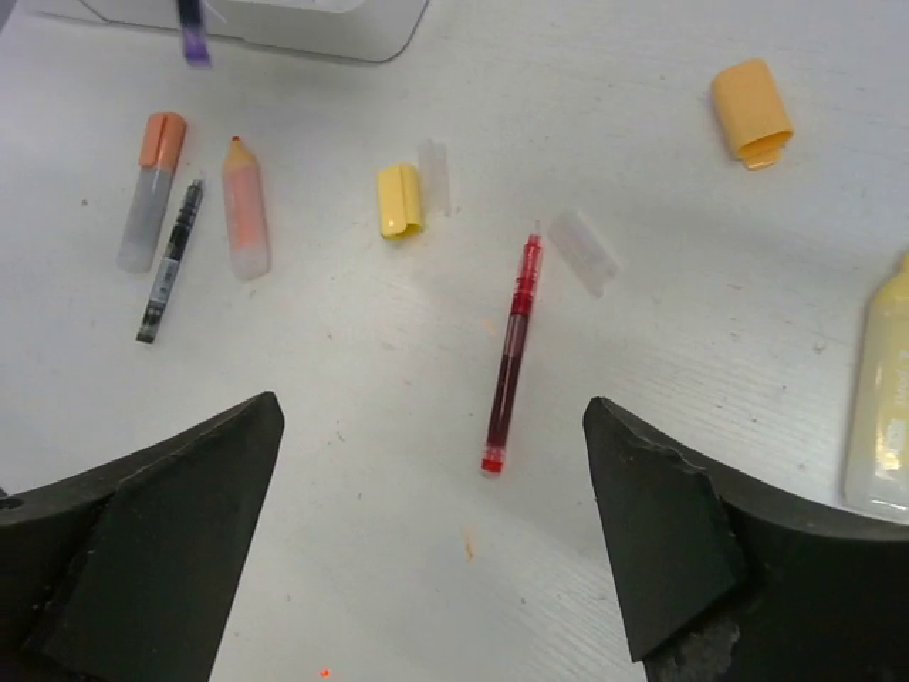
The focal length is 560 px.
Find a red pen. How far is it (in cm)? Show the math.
Pixel: (526, 290)
Edge pixels: (490, 473), (535, 234)
Size in the image = sqrt((535 - 490)^2 + (473 - 234)^2) = 243 px
Real size ≈ 11.7 cm
Depth = focal length * real size / size in the image = 560 * 11.7 / 243 = 27.0 cm
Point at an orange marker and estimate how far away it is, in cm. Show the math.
Pixel: (245, 205)
Edge pixels: (226, 210), (263, 206)
Size in the image = sqrt((263 - 226)^2 + (210 - 206)^2) = 37 px
Real size ≈ 2.3 cm
Depth = focal length * real size / size in the image = 560 * 2.3 / 37 = 34.8 cm
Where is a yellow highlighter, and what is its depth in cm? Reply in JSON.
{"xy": [875, 483], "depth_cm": 19.7}
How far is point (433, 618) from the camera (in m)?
0.256
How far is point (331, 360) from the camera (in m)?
0.308
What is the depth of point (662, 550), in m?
0.096
